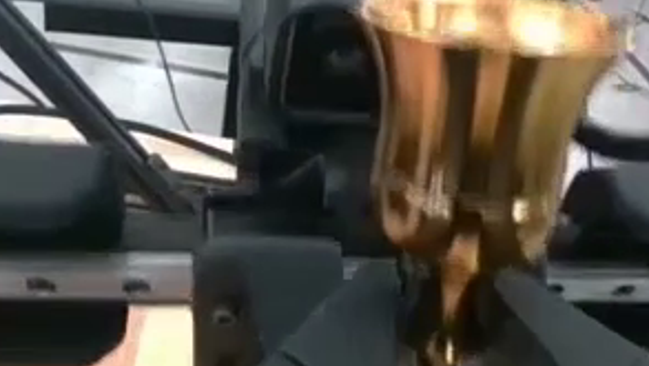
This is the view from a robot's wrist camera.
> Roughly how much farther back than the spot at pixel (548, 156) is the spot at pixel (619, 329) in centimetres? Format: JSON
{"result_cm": 9.2}
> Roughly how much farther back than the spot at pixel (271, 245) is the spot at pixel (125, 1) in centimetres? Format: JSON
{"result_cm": 72.7}
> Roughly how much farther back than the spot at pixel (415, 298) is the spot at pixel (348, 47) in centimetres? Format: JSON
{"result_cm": 4.3}
